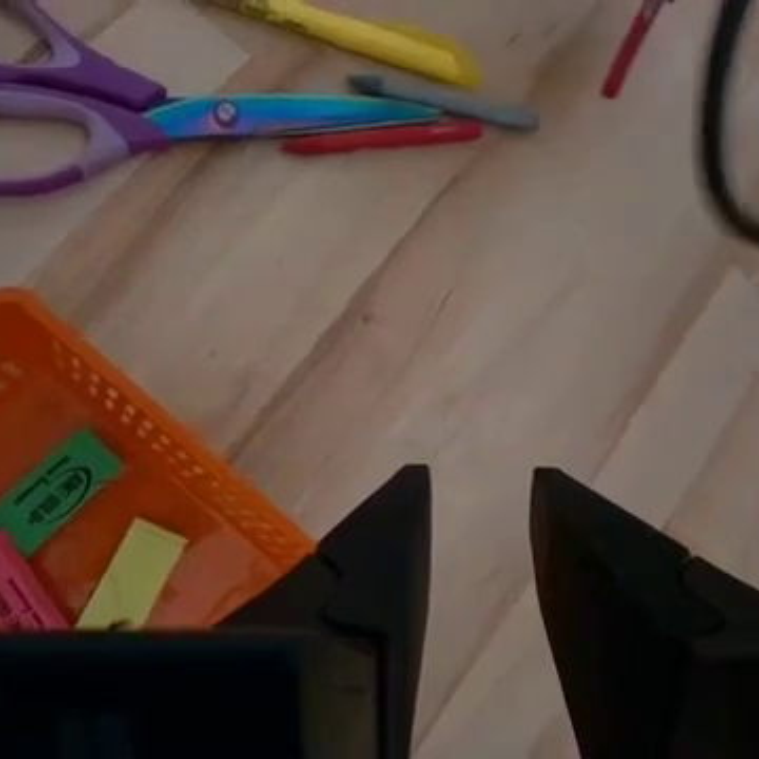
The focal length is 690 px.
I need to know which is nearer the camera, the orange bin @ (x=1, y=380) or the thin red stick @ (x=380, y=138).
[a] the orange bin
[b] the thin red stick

a

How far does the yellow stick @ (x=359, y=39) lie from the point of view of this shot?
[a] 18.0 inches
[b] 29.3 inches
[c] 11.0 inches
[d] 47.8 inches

c

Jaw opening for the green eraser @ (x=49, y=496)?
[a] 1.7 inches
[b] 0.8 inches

b

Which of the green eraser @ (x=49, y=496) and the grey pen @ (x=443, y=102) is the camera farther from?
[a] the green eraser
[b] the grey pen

b

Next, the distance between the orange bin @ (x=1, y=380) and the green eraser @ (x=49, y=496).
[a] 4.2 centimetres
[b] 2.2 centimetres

a

